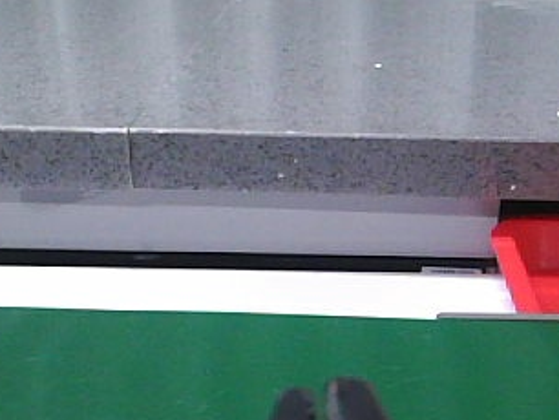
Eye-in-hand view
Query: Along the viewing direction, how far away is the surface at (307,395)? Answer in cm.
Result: roughly 10.8 cm
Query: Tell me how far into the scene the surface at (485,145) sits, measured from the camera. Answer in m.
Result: roughly 0.515 m
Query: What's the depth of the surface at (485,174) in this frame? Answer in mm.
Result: roughly 523 mm
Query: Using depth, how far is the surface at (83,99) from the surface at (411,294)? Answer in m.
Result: roughly 0.246 m
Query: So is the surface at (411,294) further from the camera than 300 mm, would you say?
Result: yes
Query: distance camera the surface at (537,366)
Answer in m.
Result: roughly 0.344 m
